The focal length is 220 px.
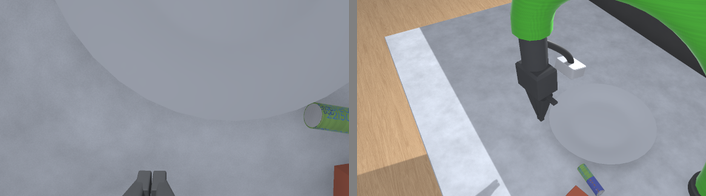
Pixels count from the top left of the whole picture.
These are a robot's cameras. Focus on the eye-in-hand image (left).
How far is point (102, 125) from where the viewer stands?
178mm

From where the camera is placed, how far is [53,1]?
0.504 feet

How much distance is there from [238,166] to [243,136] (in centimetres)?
2.9

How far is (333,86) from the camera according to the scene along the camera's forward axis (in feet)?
0.53

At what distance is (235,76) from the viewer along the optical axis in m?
0.16

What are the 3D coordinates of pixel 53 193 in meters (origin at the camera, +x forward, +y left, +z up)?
(0.189, 0.105, -0.083)

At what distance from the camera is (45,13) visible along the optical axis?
155 mm

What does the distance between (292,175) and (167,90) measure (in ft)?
0.46

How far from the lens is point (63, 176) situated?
0.610 feet

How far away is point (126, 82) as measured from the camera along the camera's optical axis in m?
0.15

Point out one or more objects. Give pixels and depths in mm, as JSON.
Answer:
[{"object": "battery", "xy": [336, 119], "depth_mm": 167}]

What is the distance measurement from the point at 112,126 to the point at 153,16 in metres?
0.09

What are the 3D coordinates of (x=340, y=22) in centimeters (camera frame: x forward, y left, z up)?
(16.1, -12.0, 5.5)

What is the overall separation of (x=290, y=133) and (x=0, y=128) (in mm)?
240

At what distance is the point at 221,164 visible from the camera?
0.19 meters

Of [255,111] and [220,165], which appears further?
[220,165]
